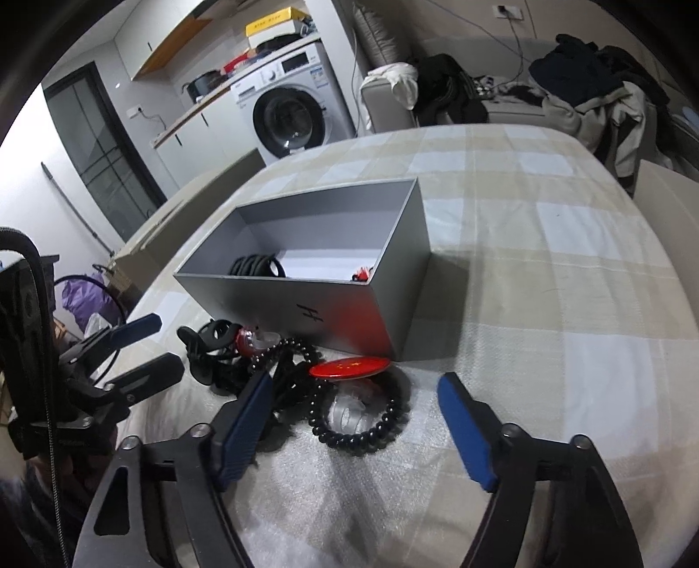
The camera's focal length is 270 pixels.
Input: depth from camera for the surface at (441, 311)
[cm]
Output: 16.6 cm.
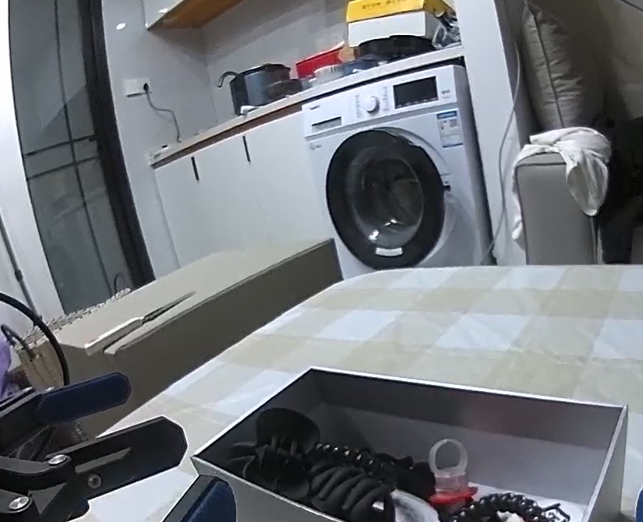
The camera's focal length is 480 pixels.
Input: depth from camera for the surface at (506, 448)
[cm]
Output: 20.8 cm.
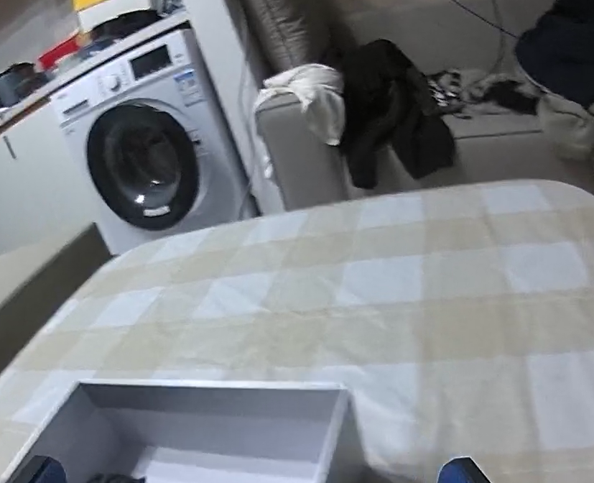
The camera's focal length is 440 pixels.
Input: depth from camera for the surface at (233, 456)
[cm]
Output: 24.3 cm.
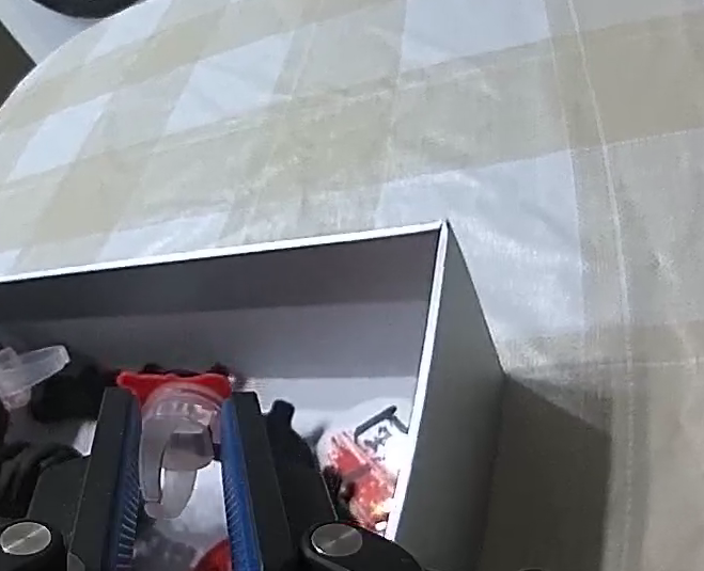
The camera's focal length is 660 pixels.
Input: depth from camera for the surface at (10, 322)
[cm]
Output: 22.5 cm.
